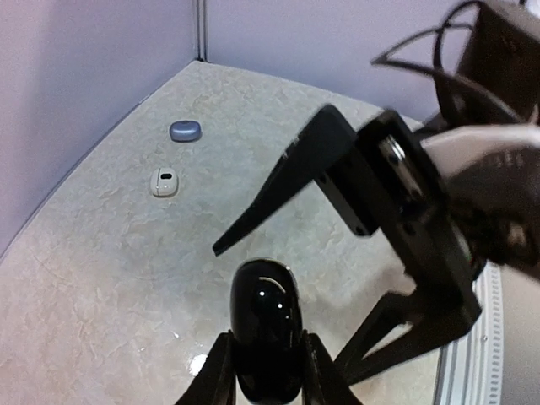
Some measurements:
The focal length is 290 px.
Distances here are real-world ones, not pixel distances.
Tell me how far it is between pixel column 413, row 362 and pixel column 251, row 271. 0.373 m
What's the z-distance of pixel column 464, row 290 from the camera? 0.111 m
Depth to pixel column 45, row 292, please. 0.327 m
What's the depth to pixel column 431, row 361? 0.320 m
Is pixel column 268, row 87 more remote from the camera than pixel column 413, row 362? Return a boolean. true
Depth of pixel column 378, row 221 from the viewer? 0.149 m
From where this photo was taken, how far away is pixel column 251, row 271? 0.088 m
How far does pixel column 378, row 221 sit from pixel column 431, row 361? 0.329 m
